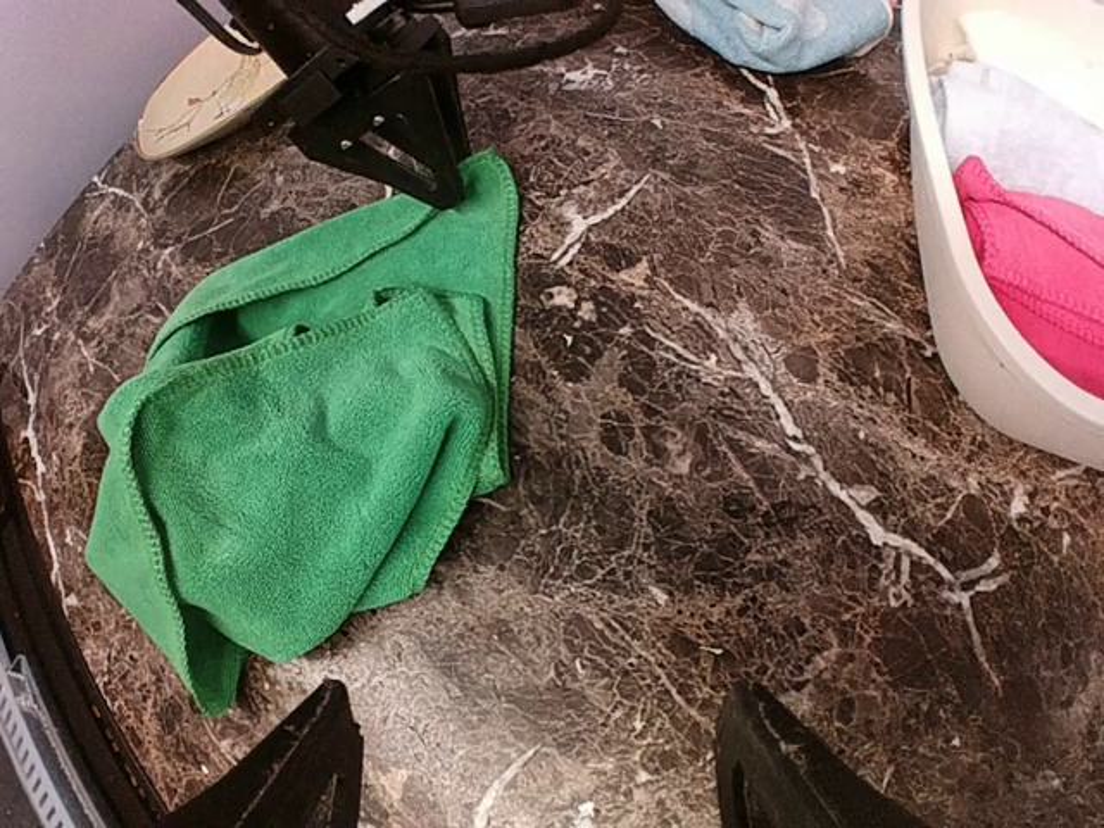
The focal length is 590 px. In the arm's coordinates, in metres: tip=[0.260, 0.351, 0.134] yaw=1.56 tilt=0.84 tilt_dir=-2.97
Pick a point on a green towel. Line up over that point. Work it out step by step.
Green towel: pixel (304, 439)
Where the gripper would land: (603, 673)
Gap right in the picture ≈ -0.110 m
Gap up in the picture ≈ 0.087 m
Picture right, in the arm's axes = (cos(yaw), sin(yaw)) = (cos(1.56), sin(1.56)) = (0.011, 1.000)
Picture up, in the arm's axes = (-sin(yaw), cos(yaw)) = (-1.000, 0.011)
Move = gap right · picture right + gap up · picture up = -0.110 · (0.011, 1.000) + 0.087 · (-1.000, 0.011) = (-0.088, -0.109) m
Target = tip + move = (0.260, 0.351) + (-0.088, -0.109) = (0.172, 0.242) m
Distance to move = √((-0.088)² + (-0.109)²) = 0.140 m
Already lined up (within 0.02 m)? 0.140 ≥ 0.02, so no
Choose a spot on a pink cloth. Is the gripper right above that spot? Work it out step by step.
Pink cloth: pixel (1037, 242)
Where the gripper would land: (603, 673)
Gap right in the picture ≈ 0.177 m
Gap up in the picture ≈ 0.130 m
Picture right, in the arm's axes = (cos(yaw), sin(yaw)) = (cos(1.56), sin(1.56)) = (0.011, 1.000)
Picture up, in the arm's axes = (-sin(yaw), cos(yaw)) = (-1.000, 0.011)
Move = gap right · picture right + gap up · picture up = 0.177 · (0.011, 1.000) + 0.130 · (-1.000, 0.011) = (-0.128, 0.178) m
Target = tip + move = (0.260, 0.351) + (-0.128, 0.178) = (0.132, 0.529) m
Distance to move = √((-0.128)² + 0.178²) = 0.219 m
Lined up (within 0.02 m)? 0.219 ≥ 0.02, so no
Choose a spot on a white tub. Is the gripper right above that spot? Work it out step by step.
White tub: pixel (997, 371)
Where the gripper would land: (603, 673)
Gap right in the picture ≈ 0.144 m
Gap up in the picture ≈ 0.085 m
Picture right, in the arm's axes = (cos(yaw), sin(yaw)) = (cos(1.56), sin(1.56)) = (0.011, 1.000)
Picture up, in the arm's axes = (-sin(yaw), cos(yaw)) = (-1.000, 0.011)
Move = gap right · picture right + gap up · picture up = 0.144 · (0.011, 1.000) + 0.085 · (-1.000, 0.011) = (-0.083, 0.145) m
Target = tip + move = (0.260, 0.351) + (-0.083, 0.145) = (0.177, 0.496) m
Distance to move = √((-0.083)² + 0.145²) = 0.167 m
Lined up (within 0.02 m)? 0.167 ≥ 0.02, so no
